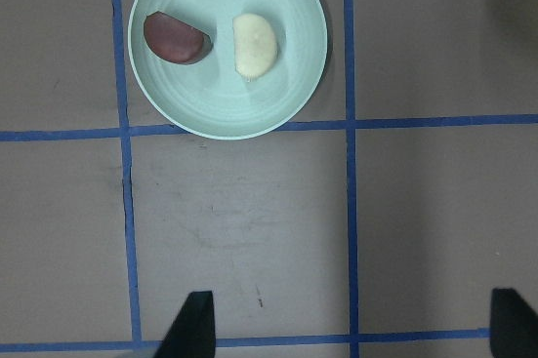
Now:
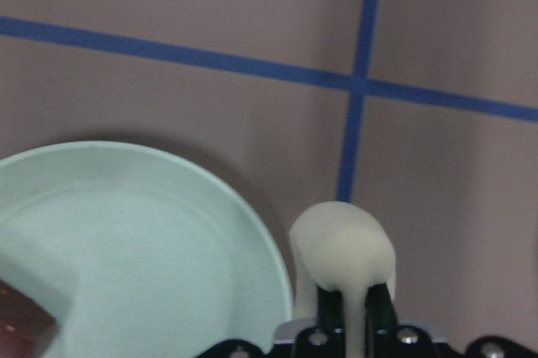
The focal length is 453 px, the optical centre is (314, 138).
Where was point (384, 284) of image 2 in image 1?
on the gripper
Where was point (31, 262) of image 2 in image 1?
[190, 14]
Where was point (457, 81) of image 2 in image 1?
out of view
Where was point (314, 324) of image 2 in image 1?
on the gripper
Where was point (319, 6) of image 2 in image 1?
out of view
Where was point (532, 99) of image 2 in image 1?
out of view
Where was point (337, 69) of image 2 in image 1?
out of view
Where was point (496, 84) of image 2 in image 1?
out of view
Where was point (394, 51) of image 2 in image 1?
out of view
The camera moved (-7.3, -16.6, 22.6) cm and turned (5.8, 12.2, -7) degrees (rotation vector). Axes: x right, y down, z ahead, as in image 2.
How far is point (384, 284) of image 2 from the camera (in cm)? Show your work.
Match in image 1: it moves with the camera, so can't triangulate
Estimated depth ≈ 14.7 cm
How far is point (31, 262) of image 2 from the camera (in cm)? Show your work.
Match in image 1: (190, 14)
Lens distortion: small
Corrected for the turn = (190, 14) rotated by (-5.8, -12.2, 7) degrees = (98, 33)
Parallax in y = 33 - 262 = -229 px
Pixels from centre = 33 - 138 = -105 px
Depth = (focal length * move down - pixels from centre * move ahead) / parallax = (453 * (-16.6) - (-105) * 22.6) / (-229) = (-7519.8 - (-2373)) / (-229) = -5146.8 / (-229) = 22.5 cm
